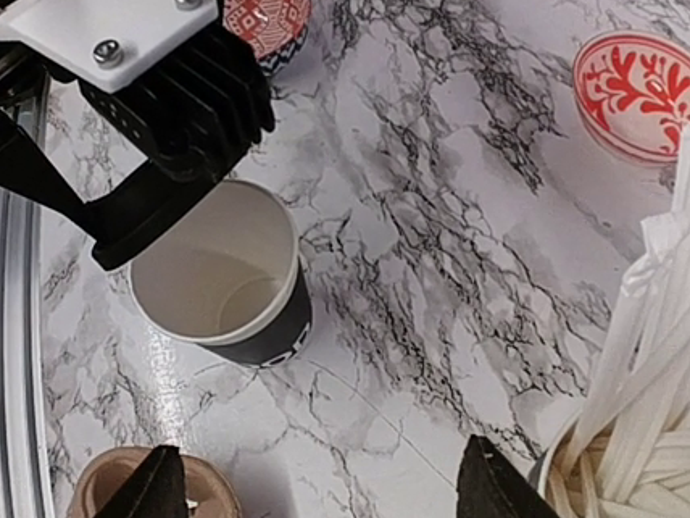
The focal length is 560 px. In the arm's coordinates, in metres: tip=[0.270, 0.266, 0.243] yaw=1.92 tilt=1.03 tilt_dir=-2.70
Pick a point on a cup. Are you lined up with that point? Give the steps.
Cup: pixel (220, 284)
Where the gripper would land if lowered vertically: (383, 497)
Error right in the image ~ -0.092 m
Error up in the image ~ 0.129 m
Image right, in the arm's axes = (cos(yaw), sin(yaw)) = (cos(1.92), sin(1.92)) = (-0.342, 0.940)
Image up, in the arm's axes = (-sin(yaw), cos(yaw)) = (-0.940, -0.342)
Move = error right * image right + error up * image up = -0.092 * (-0.342, 0.940) + 0.129 * (-0.940, -0.342) = (-0.090, -0.131) m
Target = tip + move = (0.270, 0.266) + (-0.090, -0.131) = (0.180, 0.135) m
Distance to move = sqrt((-0.090)**2 + (-0.131)**2) = 0.159 m
Lined up (within 0.02 m)? 0.159 >= 0.02, so no
